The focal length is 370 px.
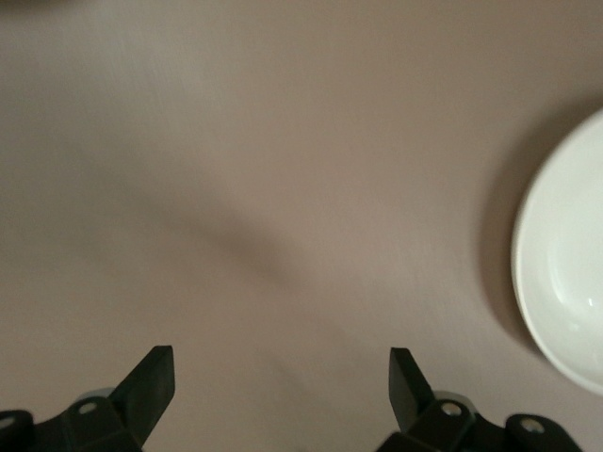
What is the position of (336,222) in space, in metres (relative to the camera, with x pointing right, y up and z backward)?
(0.021, 0.005, -0.239)

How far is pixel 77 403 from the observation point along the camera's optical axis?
0.10 metres

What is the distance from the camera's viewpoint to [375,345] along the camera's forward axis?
0.823 ft

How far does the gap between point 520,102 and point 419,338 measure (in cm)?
17.3

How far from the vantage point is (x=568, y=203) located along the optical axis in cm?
24.2

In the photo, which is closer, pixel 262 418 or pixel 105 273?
pixel 105 273

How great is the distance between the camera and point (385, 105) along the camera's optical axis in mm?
233

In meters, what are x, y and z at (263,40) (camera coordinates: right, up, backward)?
(-0.025, 0.116, -0.222)

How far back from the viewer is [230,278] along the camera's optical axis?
23.7cm

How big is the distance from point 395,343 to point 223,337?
11.7cm

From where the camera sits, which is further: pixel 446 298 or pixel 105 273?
pixel 446 298

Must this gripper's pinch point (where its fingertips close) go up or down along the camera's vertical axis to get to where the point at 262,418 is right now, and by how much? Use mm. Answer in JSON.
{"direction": "down", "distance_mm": 67}

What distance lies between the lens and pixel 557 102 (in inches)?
9.58

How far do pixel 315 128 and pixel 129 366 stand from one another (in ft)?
0.64

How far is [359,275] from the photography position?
0.24 m

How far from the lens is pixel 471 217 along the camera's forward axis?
0.25 meters

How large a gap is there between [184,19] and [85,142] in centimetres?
9.5

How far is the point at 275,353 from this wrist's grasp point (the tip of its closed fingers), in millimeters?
84

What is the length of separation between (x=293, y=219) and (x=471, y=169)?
0.12 meters

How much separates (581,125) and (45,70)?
0.34m

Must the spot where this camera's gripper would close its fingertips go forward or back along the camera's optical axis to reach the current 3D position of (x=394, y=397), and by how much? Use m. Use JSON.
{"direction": "back", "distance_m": 0.023}

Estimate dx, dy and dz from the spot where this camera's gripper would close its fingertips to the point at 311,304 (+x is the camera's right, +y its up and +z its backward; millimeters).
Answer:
(15, 13, -79)

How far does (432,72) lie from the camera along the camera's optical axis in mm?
234

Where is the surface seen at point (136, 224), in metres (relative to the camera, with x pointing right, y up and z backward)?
(-0.105, 0.003, -0.228)

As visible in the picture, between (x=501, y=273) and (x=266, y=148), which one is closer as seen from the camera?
(x=266, y=148)
